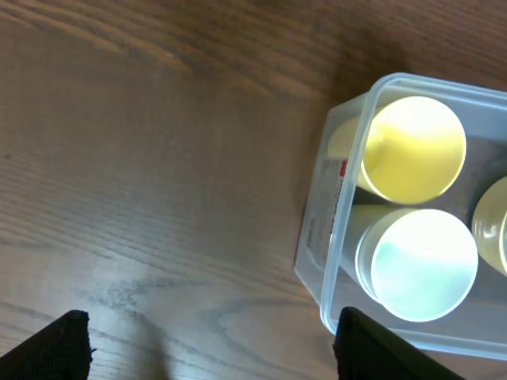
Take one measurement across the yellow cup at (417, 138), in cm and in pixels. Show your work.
Actual size ≈ 7.4 cm
Edges: (403, 203), (427, 98)
Apparent size = √((427 − 403)² + (203 − 98)²) = 108 px
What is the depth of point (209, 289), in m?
0.343
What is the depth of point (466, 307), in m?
0.369
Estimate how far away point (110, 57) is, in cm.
30.8
